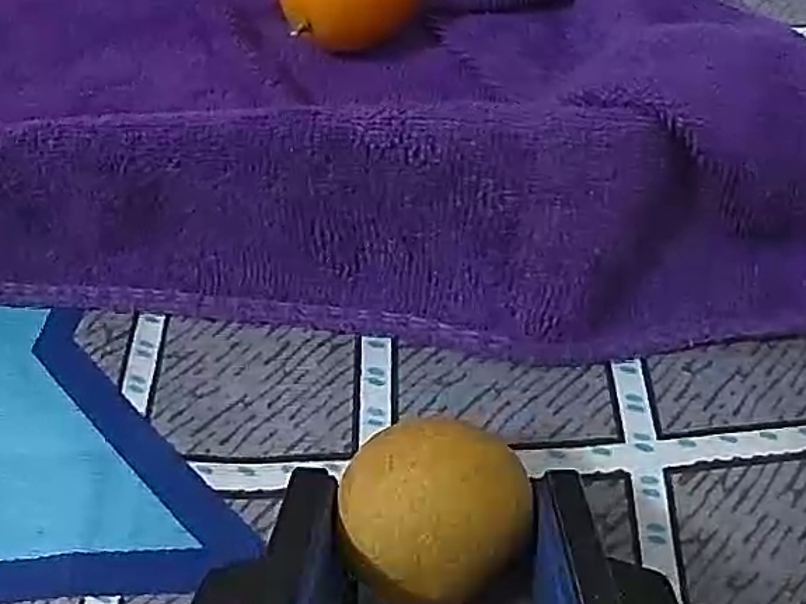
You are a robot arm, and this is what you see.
1. The yellow-green fruit at 436,500 is the destination. Which way should the purple fleece towel at 55,90 be pushed: left or right?
right
2. Compared with 0.51 inches, is the yellow-green fruit at 436,500 wider? (Y/N)
Y
3. For reaching the purple fleece towel at 55,90, does the yellow-green fruit at 436,500 go up or down in the picture?
up
